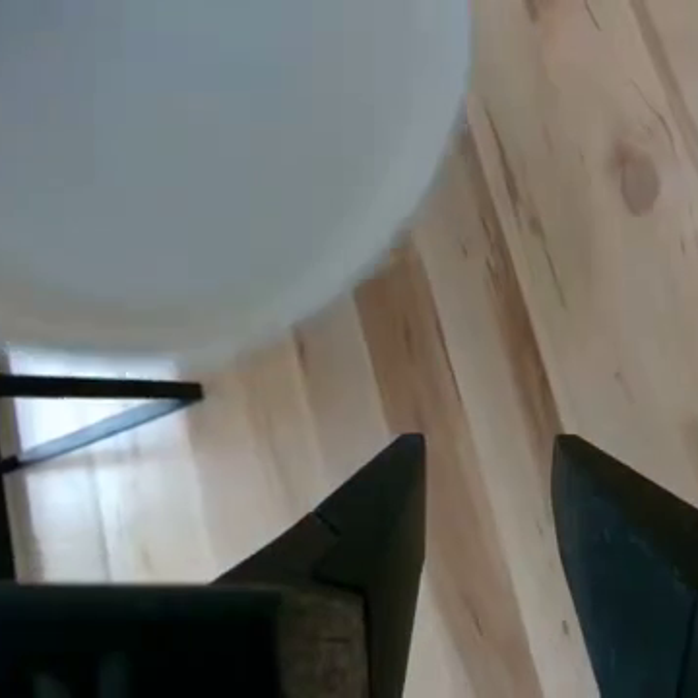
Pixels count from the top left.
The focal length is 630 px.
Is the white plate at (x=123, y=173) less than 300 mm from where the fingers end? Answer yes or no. yes
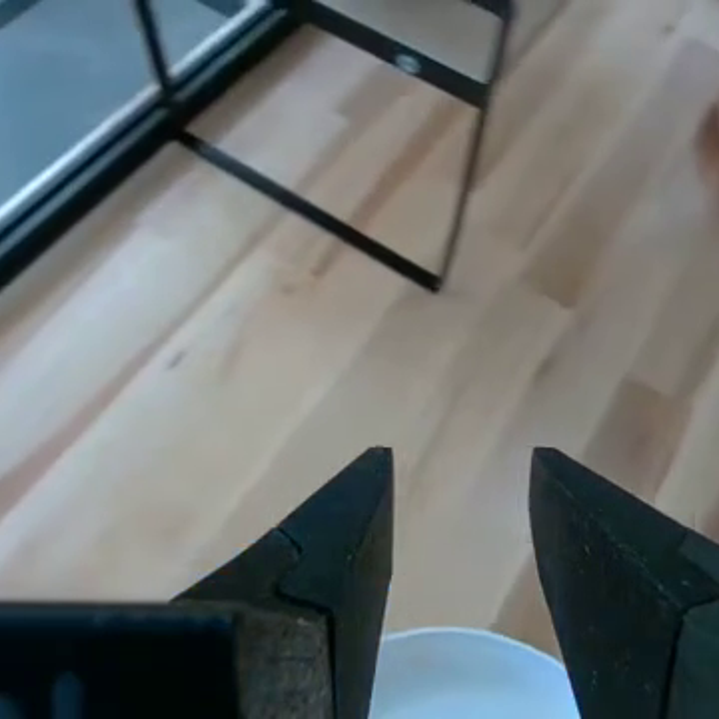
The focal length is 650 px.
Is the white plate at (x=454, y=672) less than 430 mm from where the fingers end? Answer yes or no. yes
